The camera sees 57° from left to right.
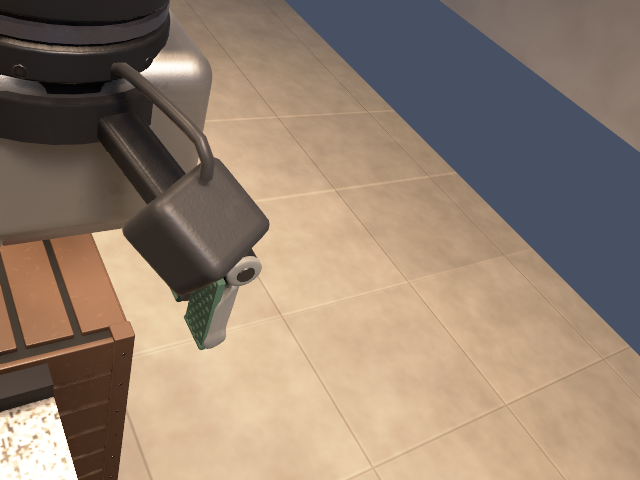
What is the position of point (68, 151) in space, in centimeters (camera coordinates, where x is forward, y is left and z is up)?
(16.1, 6.9, 2.4)

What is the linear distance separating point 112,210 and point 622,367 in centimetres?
261.1

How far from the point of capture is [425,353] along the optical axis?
7.036 feet

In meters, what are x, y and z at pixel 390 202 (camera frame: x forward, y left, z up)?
(2.784, -0.334, 0.177)

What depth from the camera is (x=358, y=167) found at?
9.609ft

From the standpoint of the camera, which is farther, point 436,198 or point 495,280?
point 436,198

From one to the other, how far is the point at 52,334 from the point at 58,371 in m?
0.053

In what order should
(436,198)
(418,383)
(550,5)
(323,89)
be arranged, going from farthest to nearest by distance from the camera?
1. (550,5)
2. (323,89)
3. (436,198)
4. (418,383)

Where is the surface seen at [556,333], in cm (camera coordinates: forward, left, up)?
(242.9, -97.6, -38.6)

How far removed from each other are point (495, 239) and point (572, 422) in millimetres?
963

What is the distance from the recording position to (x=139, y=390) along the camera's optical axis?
1723mm

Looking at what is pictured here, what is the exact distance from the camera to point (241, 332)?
198.1cm

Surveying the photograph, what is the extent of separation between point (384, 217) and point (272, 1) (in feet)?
7.539

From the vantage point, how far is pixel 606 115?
422.4cm

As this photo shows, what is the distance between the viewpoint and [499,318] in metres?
2.398

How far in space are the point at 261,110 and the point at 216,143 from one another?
436 millimetres

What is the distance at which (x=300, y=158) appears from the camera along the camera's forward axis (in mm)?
2843

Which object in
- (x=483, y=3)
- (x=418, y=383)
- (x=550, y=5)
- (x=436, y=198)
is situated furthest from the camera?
(x=483, y=3)

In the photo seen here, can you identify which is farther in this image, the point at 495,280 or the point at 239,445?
the point at 495,280

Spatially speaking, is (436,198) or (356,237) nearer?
(356,237)

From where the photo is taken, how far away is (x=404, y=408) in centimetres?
194.0

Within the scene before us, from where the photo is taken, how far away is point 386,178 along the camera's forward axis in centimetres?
292.7

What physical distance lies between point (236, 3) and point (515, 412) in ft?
10.484
